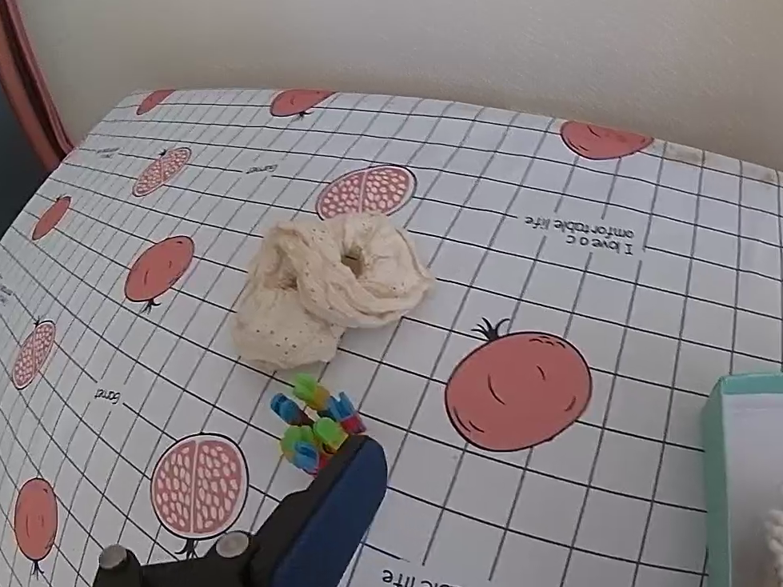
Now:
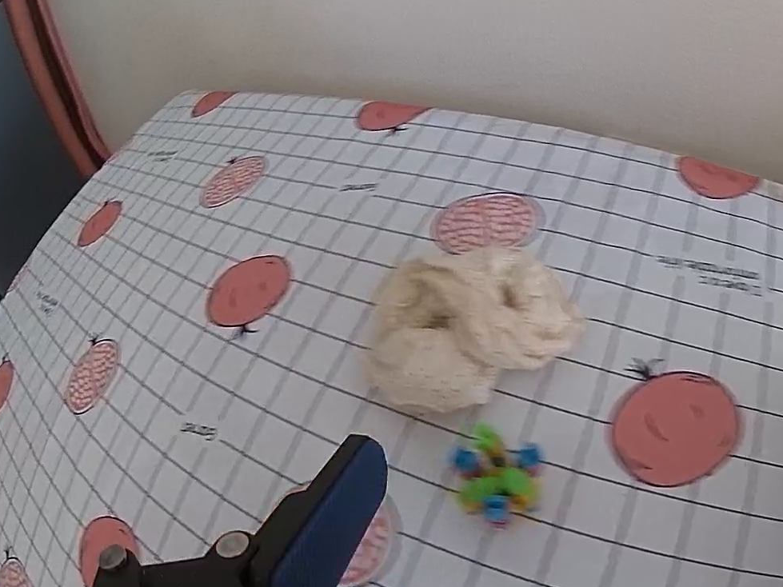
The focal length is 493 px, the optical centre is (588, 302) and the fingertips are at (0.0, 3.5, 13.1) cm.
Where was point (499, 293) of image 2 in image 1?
[341, 252]
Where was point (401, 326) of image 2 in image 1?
[261, 289]
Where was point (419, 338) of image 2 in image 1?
[268, 297]
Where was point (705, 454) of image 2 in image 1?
[547, 419]
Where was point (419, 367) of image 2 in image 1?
[264, 324]
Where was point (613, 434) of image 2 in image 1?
[447, 395]
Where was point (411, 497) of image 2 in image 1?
[262, 453]
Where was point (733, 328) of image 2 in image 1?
[596, 287]
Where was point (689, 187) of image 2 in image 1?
[571, 150]
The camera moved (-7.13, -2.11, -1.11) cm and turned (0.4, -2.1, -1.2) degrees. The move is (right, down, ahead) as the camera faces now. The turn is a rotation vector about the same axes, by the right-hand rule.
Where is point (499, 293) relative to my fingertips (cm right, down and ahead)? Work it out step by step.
Match in image 1: (341, 252)
Lens distortion: too large to triangulate
Depth by eye ≈ 23.2 cm
Right of the camera = (x - centre x) × depth / focal length = (499 - 588) × 23.2 / 493 = -4.2 cm
Down from the camera = (y - centre y) × depth / focal length = (293 - 302) × 23.2 / 493 = -0.4 cm
Offset = (right, down, depth) - fingertips = (-4.2, -0.4, 23.2) - (0.0, 3.5, 13.1) = (-4.2, -3.9, 10.1) cm
Is that point where the fingertips would close? no
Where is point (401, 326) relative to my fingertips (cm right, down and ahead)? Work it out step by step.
Match in image 1: (261, 289)
Lens distortion: too large to triangulate
Depth by eye ≈ 23.7 cm
Right of the camera ≈ -9.5 cm
Down from the camera ≈ 1.2 cm
Offset = (right, down, depth) - fingertips = (-9.5, 1.2, 23.7) - (0.0, 3.5, 13.1) = (-9.5, -2.3, 10.6) cm
Is that point where the fingertips would close? no
